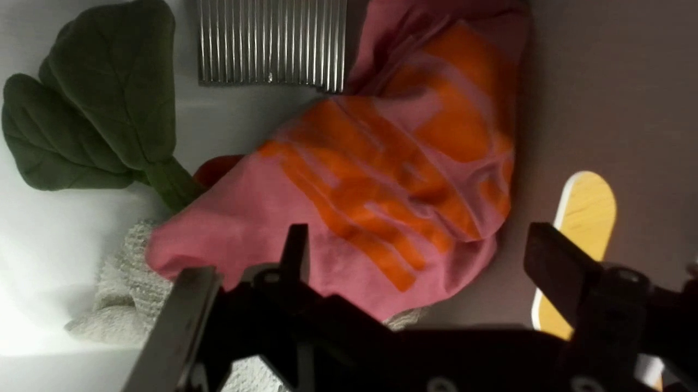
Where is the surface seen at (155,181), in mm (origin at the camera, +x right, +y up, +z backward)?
(-96, 8, -198)

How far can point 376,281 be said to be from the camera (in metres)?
0.212

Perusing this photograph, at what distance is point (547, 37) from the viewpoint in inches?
7.46

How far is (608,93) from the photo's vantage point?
0.158 metres

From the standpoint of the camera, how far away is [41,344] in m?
0.303

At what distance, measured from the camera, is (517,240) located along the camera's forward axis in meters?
0.224

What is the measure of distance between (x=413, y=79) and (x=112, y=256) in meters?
0.214

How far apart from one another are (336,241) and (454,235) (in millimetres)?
67

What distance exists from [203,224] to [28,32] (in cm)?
15.4

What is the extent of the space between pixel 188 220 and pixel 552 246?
14.7 centimetres

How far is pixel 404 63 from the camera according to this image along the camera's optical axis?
0.201m

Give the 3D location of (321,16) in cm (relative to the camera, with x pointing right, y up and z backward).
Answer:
(-1.5, 9.7, -21.4)

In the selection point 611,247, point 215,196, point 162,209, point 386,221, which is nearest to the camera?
point 611,247

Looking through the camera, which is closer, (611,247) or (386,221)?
(611,247)

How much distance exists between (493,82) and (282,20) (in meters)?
0.114

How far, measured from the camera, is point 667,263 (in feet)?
0.457

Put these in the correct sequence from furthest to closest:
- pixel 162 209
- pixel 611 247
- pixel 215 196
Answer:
1. pixel 162 209
2. pixel 215 196
3. pixel 611 247

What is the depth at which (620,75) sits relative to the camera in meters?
0.152

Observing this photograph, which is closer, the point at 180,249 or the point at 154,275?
the point at 180,249

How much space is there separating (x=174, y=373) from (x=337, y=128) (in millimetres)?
152

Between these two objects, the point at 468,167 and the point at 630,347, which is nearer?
the point at 630,347

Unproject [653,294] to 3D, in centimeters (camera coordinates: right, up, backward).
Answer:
(7.9, -2.5, -10.4)

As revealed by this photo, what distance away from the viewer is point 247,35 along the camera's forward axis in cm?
21.6
